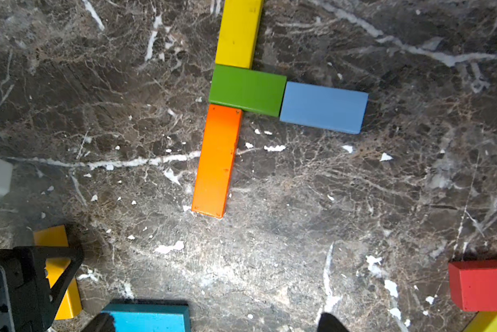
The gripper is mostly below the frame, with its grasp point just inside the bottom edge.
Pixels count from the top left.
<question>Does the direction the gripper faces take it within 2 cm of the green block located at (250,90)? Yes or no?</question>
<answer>no</answer>
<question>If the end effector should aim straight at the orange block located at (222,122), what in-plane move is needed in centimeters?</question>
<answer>right 0.7 cm / up 1.5 cm</answer>
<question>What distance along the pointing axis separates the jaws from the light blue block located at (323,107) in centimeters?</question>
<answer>14.4 cm</answer>
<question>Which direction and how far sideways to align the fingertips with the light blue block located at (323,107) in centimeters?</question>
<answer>right 8.3 cm</answer>
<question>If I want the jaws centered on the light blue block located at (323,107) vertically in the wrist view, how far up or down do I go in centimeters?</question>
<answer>up 3.2 cm</answer>
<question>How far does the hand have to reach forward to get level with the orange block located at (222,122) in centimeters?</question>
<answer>15.8 cm</answer>
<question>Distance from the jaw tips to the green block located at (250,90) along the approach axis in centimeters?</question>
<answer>16.1 cm</answer>
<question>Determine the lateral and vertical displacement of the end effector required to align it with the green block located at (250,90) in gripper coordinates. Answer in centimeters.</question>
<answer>right 2.8 cm / up 4.0 cm</answer>
